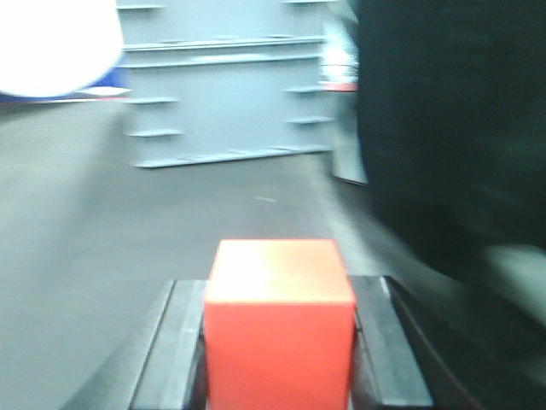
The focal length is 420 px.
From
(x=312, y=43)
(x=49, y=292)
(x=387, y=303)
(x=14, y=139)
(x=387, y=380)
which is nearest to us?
(x=387, y=380)

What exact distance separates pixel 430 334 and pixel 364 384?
0.051 ft

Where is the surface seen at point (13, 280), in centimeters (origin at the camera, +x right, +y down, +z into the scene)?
(-32.1, 11.1, 52.6)

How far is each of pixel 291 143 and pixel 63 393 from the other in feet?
2.003

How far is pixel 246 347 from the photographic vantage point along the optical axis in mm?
89

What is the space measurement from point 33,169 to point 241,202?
1.499 ft

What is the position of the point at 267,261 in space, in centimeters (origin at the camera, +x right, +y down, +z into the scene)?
(-0.1, 1.7, 10.0)

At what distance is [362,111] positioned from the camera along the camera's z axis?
0.454 m

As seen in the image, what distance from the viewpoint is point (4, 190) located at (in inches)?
30.18

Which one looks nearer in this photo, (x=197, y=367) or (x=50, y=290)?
(x=197, y=367)

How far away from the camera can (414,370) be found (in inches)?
2.97

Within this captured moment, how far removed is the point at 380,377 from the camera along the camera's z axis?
0.243ft

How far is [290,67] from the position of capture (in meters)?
0.809

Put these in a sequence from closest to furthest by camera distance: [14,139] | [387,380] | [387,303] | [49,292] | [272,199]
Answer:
[387,380] → [387,303] → [49,292] → [272,199] → [14,139]

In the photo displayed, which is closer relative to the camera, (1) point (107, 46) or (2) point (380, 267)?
(2) point (380, 267)

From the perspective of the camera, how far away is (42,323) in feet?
1.499

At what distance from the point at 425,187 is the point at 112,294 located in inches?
14.42

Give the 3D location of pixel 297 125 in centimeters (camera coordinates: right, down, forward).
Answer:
(4.8, -13.3, 85.8)

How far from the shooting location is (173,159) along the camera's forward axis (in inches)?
33.19

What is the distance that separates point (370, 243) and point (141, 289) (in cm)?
30.0

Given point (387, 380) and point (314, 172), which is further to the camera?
point (314, 172)

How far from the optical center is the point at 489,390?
6.3cm

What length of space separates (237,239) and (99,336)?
220 mm
